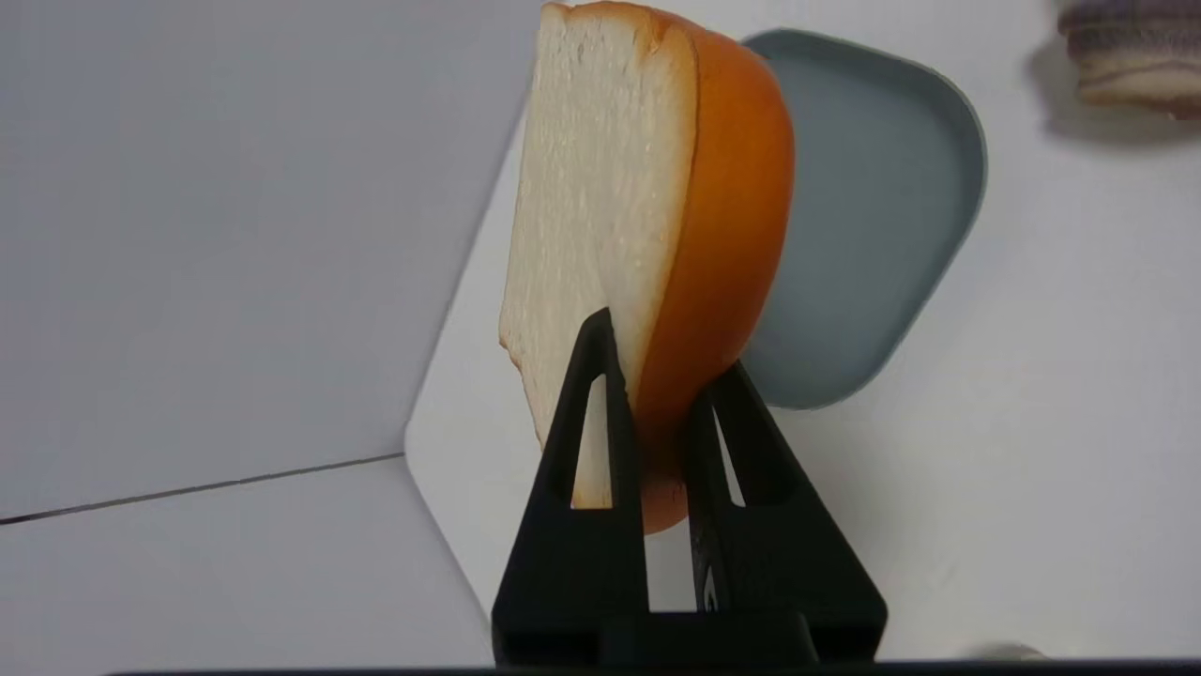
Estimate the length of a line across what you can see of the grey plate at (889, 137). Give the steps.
Actual size ≈ 12.7 cm
Edges: (862, 385), (866, 49)
Size in pixels = √((866 − 862)² + (385 − 49)²) = 336 px
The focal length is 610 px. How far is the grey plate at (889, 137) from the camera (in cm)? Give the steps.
Depth = focal length × actual size ÷ size in pixels = 610 × 12.7 ÷ 336 = 23.1 cm
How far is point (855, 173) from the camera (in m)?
0.238
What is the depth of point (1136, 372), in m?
0.180
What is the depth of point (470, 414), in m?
0.459
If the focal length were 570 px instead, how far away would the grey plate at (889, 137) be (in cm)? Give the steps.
Depth = focal length × actual size ÷ size in pixels = 570 × 12.7 ÷ 336 = 21.5 cm
